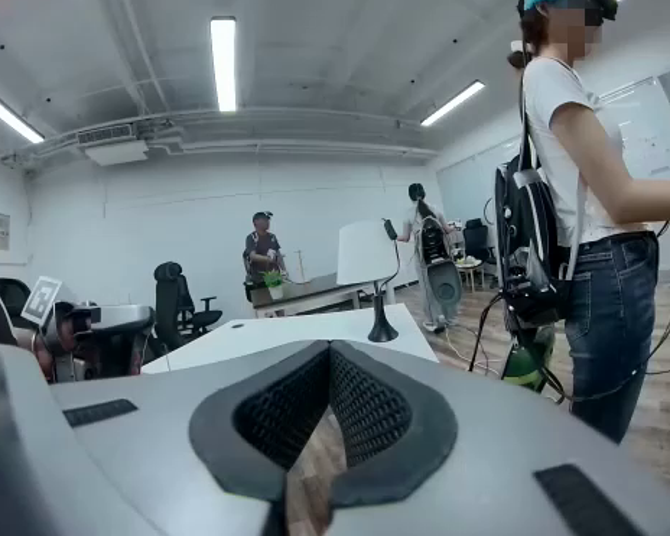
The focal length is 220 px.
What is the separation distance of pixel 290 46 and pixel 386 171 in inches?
119.45

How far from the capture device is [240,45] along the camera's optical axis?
178.0cm

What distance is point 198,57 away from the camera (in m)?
1.728

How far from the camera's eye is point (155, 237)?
294.3cm

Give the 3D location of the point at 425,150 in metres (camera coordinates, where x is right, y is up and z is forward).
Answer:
(1.924, 2.402, 4.003)

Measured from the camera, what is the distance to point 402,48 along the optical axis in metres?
2.226

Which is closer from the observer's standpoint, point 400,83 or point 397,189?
point 400,83

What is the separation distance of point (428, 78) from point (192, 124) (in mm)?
4165

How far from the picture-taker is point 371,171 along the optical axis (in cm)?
425.9

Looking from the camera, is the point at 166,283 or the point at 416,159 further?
the point at 416,159

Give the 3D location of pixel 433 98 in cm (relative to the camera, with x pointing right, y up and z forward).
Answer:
(196.6, 319.7, 328.2)

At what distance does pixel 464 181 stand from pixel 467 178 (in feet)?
0.308

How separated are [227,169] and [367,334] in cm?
378.4

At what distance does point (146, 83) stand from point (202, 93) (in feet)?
2.866

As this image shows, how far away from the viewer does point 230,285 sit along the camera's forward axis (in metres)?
3.358

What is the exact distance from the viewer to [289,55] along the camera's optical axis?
7.201ft

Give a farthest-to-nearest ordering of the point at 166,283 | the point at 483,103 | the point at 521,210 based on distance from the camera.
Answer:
1. the point at 483,103
2. the point at 166,283
3. the point at 521,210

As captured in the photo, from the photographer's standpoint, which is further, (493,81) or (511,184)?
(493,81)

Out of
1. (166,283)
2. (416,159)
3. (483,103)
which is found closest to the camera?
(166,283)

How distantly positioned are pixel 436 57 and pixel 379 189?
8.814 ft

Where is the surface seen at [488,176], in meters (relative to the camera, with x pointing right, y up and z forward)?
(2.852, 1.582, 3.336)

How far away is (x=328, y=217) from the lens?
391.5cm

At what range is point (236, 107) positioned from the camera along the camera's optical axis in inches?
79.49
